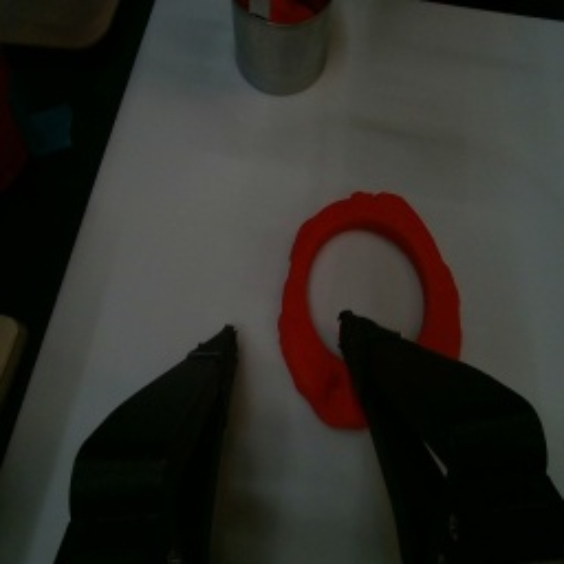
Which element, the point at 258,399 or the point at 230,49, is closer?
the point at 258,399

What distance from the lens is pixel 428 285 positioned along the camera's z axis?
140mm

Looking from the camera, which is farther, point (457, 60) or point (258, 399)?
point (457, 60)

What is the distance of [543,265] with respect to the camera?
0.494 feet

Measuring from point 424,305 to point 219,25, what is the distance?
0.154 metres

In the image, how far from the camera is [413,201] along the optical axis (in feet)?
0.518

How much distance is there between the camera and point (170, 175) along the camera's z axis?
16.0cm

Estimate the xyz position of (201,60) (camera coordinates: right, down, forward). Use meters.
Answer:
(-0.042, -0.088, 0.181)

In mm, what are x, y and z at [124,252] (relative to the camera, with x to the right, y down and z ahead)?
(-68, -10, 148)

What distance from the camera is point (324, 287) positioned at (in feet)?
0.477

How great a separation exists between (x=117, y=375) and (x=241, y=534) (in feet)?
0.210

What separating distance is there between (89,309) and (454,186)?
167 millimetres

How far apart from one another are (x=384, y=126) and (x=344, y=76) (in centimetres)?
3.1

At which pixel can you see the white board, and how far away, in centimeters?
(199,177), 15.9 centimeters

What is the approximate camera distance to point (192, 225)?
15.2 cm

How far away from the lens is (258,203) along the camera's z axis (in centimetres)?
15.6

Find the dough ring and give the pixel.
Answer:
(309, 353)

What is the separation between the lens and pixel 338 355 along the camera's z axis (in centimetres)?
13.7
